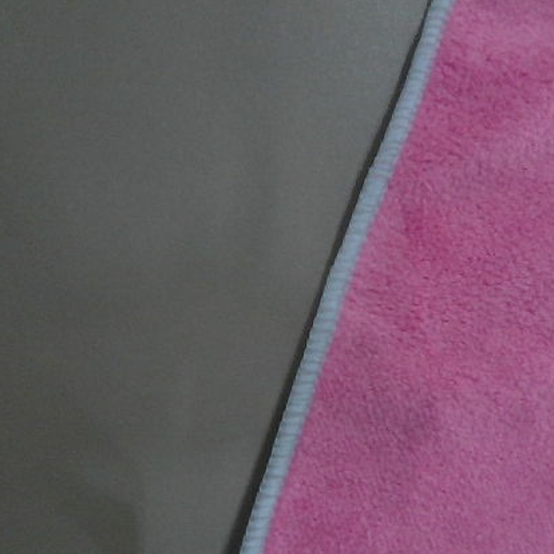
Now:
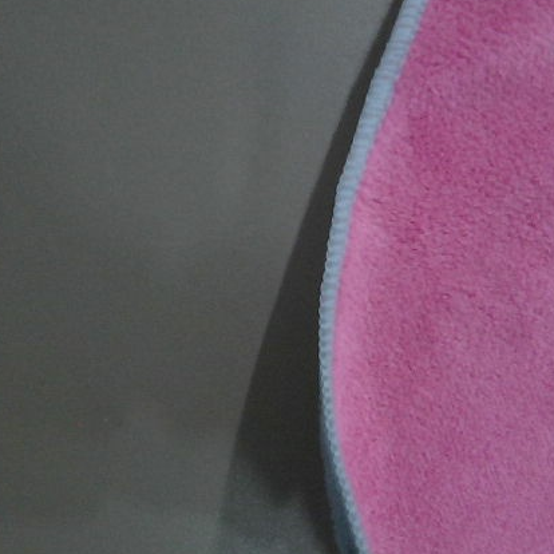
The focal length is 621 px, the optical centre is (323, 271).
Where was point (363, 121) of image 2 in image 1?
[355, 216]
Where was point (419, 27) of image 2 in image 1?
[411, 127]
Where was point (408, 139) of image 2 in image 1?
[404, 232]
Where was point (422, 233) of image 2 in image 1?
[422, 321]
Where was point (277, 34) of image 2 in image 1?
[280, 137]
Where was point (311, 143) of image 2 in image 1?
[312, 238]
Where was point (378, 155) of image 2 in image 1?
[377, 248]
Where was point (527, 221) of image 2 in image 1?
[525, 307]
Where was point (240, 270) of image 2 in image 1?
[244, 362]
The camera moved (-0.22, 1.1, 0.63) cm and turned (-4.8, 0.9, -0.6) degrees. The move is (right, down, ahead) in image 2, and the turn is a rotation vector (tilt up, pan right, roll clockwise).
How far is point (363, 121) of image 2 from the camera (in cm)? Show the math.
In image 1: (355, 216)
Lens distortion: small
With the camera's turn undone = (355, 216) rotated by (4.8, -0.9, 0.6) degrees = (346, 163)
Shift in y = 163 - 121 = 42 px
Pixels from centre = 163 - 271 = -108 px
Depth = (focal length * move down - pixels from centre * move ahead) / shift = (621 * 1.1 - (-108) * 0.63) / 42 = (683.1 - (-68.04)) / 42 = 751.14 / 42 = 17.9 cm
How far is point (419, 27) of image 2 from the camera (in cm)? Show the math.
In image 1: (411, 127)
Lens distortion: small
With the camera's turn undone = (411, 127) rotated by (4.8, -0.9, 0.6) degrees = (405, 72)
Shift in y = 72 - 27 = 45 px
Pixels from centre = 72 - 271 = -199 px
Depth = (focal length * move down - pixels from centre * move ahead) / shift = (621 * 1.1 - (-199) * 0.63) / 45 = (683.1 - (-125.37)) / 45 = 808.47 / 45 = 18.0 cm
